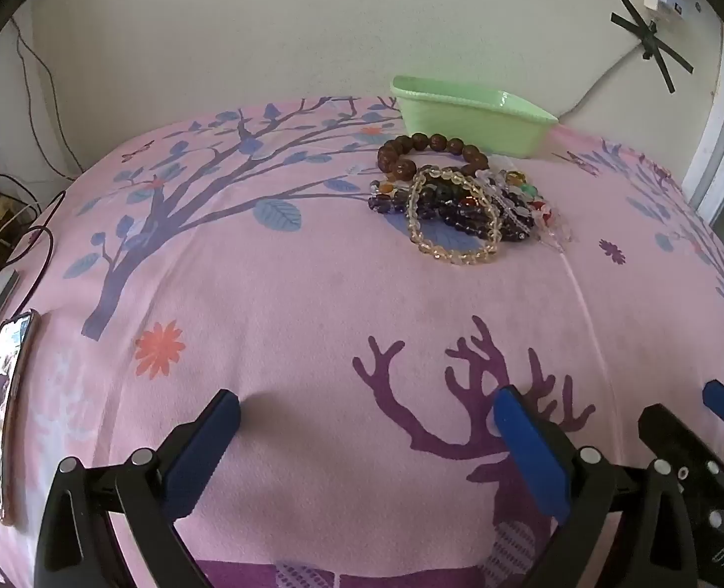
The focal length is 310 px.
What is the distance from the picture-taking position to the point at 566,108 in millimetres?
332

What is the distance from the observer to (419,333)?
133 millimetres

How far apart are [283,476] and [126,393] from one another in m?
0.090

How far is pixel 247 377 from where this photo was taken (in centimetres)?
12.0

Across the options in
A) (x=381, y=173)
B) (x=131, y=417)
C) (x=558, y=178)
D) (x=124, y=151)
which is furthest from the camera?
(x=124, y=151)

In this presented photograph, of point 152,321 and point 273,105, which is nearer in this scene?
point 152,321

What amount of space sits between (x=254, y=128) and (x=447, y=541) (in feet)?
1.360

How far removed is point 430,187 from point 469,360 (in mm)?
114

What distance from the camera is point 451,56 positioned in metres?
0.311

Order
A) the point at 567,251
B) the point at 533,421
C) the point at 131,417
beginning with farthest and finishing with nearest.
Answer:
the point at 567,251 → the point at 131,417 → the point at 533,421

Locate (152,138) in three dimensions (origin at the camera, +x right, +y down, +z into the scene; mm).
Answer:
(-339, -257, 361)

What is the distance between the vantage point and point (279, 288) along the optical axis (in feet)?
0.495

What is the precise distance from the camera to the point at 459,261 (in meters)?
0.163

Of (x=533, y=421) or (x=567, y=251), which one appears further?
(x=567, y=251)

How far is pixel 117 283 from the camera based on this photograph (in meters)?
0.157

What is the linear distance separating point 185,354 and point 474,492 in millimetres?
139

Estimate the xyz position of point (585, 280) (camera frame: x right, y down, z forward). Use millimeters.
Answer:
(141, -10, 155)

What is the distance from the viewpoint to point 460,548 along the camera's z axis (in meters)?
0.076

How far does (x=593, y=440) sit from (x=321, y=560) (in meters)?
0.123

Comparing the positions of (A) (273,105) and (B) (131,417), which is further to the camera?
(A) (273,105)

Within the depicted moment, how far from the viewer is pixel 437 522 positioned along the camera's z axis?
8.3 centimetres

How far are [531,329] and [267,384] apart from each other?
0.126 meters

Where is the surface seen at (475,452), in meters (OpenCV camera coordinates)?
(0.043, 0.060, 0.099)
